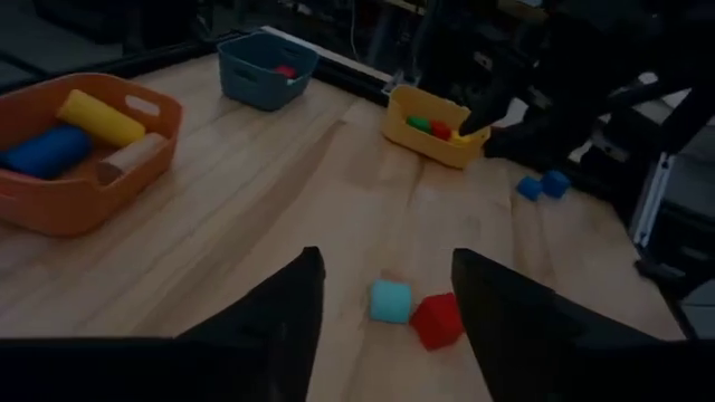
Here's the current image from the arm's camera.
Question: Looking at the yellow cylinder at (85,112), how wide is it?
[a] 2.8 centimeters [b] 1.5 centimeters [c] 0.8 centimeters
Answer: a

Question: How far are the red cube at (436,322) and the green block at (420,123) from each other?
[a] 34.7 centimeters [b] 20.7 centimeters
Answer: a

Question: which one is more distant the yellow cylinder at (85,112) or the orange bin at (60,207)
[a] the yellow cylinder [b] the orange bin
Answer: a

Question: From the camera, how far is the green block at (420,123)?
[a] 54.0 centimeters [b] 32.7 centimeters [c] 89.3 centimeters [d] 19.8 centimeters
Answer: a

